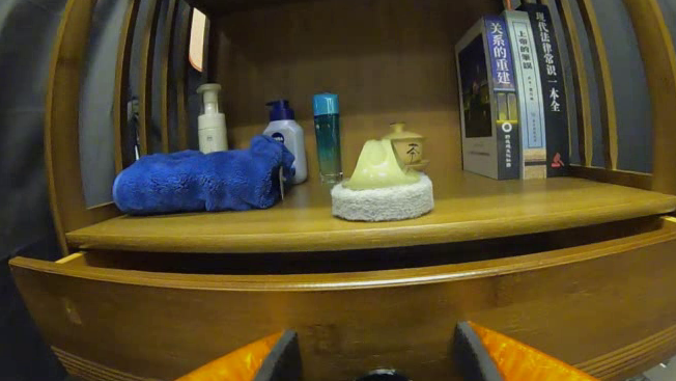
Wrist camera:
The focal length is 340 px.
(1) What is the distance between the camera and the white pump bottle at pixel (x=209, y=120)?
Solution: 19.8in
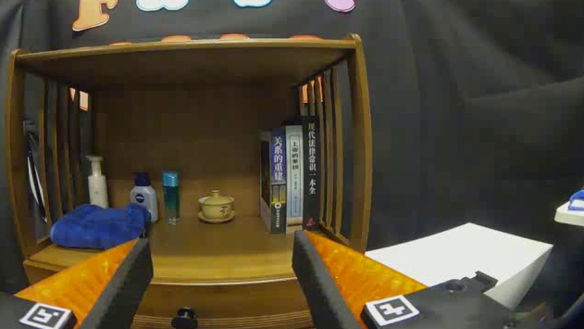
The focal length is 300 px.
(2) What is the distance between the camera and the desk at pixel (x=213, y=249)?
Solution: 21.4in
